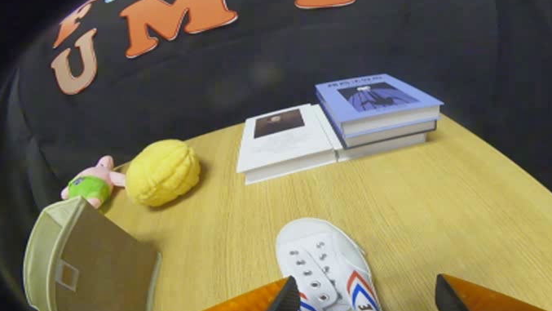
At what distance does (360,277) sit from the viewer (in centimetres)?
19.0

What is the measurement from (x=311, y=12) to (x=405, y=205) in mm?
675

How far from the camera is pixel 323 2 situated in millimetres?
656

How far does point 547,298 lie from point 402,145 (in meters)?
0.345

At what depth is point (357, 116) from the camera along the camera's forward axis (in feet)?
1.238

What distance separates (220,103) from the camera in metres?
0.840

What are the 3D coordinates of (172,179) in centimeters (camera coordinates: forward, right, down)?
(44.4, -18.4, 3.9)

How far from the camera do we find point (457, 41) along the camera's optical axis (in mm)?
682

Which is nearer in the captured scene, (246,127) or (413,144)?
(413,144)

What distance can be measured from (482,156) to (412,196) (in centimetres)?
15.4

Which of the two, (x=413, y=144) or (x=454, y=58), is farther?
(x=454, y=58)

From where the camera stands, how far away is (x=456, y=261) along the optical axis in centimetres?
20.4

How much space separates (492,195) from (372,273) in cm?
20.0

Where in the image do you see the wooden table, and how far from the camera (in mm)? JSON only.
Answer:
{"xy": [473, 213], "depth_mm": 245}

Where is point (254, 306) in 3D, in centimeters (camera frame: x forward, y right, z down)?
(10.9, -1.6, 8.0)

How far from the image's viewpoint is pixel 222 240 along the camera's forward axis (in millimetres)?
358

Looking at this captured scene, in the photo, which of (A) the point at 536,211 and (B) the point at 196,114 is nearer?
(A) the point at 536,211

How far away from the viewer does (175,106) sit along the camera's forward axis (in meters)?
0.840
